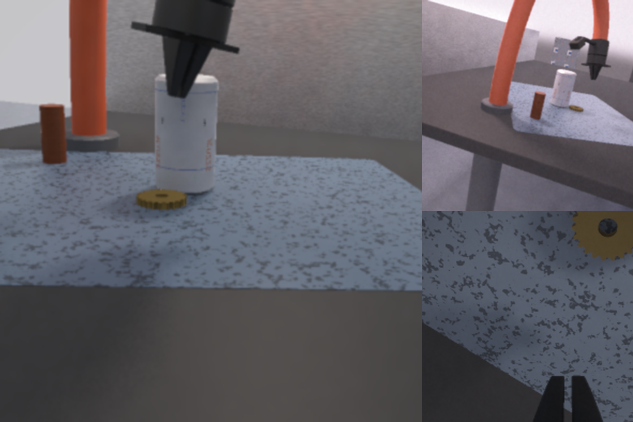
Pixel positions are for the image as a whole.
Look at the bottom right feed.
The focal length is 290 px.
[INFO] depth of the gear seen at (614, 211): 18.5 centimeters.
[INFO] direct distance the gear seen at (614, 211)–pixel (445, 340): 21.6 centimeters.
[INFO] pixel (616, 362) z distance from camera: 27.5 centimeters.
[INFO] pixel (627, 305) distance from viewpoint: 23.5 centimeters.
[INFO] pixel (627, 288) z distance from camera: 22.5 centimeters.
[INFO] pixel (469, 225) depth value: 23.2 centimeters.
[INFO] pixel (445, 340) depth value: 32.0 centimeters.
